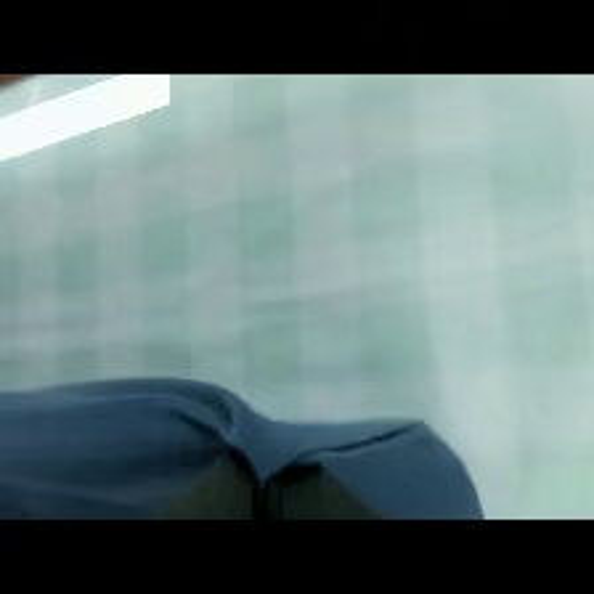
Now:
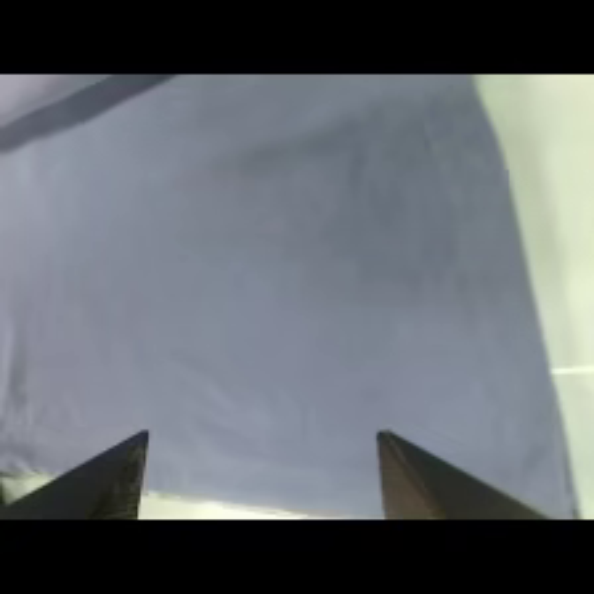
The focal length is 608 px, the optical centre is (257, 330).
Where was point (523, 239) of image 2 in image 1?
out of view
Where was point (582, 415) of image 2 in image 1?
out of view
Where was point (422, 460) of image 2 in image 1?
on the gripper
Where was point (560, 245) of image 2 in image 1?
out of view
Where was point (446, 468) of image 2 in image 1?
on the gripper
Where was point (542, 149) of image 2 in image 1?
out of view
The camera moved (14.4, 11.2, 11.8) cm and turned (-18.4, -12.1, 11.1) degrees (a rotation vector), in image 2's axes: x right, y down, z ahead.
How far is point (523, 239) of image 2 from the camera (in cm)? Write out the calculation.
Same point in image 1: out of view, so can't triangulate
Depth by eye: about 20.2 cm
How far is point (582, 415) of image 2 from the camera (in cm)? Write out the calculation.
Same point in image 1: out of view, so can't triangulate
Depth by eye: about 20.5 cm
